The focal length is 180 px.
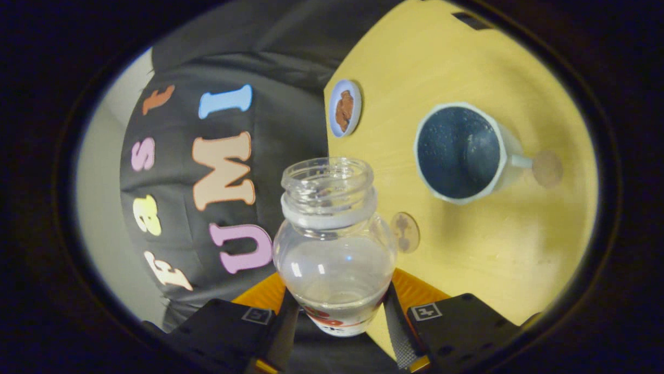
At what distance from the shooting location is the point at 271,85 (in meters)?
0.70

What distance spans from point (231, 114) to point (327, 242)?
87.1 cm

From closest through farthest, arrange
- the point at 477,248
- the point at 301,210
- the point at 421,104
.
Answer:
the point at 301,210, the point at 477,248, the point at 421,104

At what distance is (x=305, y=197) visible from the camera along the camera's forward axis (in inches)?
2.93

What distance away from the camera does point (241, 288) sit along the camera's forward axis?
72.4cm

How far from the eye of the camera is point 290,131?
0.76 m

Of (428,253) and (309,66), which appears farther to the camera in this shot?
(309,66)

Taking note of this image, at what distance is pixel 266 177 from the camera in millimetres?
749

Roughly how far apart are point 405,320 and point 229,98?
994mm

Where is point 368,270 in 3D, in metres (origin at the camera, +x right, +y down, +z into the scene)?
(0.018, 0.047, 0.078)

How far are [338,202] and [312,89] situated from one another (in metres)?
0.89

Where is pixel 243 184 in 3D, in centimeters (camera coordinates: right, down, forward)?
(-39.2, -1.6, 72.0)

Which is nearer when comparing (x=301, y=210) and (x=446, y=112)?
(x=301, y=210)

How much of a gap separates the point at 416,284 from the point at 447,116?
157mm

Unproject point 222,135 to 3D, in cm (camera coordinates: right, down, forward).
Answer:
(-50.2, -27.4, 67.5)

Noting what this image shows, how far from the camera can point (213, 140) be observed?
2.172 feet

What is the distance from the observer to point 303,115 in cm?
76.5

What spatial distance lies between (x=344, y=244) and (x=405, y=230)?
0.27 meters

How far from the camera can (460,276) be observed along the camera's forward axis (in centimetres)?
18.1

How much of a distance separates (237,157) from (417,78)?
2.426 ft

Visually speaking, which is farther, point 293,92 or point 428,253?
point 293,92

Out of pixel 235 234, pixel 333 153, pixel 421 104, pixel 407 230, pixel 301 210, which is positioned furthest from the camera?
pixel 235 234

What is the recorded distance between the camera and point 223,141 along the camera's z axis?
677 millimetres
